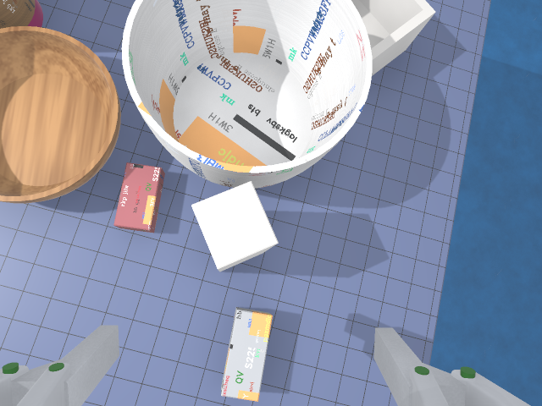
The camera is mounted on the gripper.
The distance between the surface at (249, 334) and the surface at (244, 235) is 3.9 inches.
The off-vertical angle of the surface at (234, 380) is 90°.
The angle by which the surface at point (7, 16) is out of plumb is 0°.
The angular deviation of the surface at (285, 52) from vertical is 14°.
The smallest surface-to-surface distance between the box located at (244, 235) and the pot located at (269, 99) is 0.2 inches.
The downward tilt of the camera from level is 77°.
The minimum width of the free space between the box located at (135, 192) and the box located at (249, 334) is 3.5 inches.
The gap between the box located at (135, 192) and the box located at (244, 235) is 1.4 inches.
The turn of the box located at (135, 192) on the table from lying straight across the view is 83°.
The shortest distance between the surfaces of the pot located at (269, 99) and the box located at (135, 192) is 0.6 inches.
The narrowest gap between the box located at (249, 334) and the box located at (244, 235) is 1.2 inches.
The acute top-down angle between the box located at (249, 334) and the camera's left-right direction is 80°.
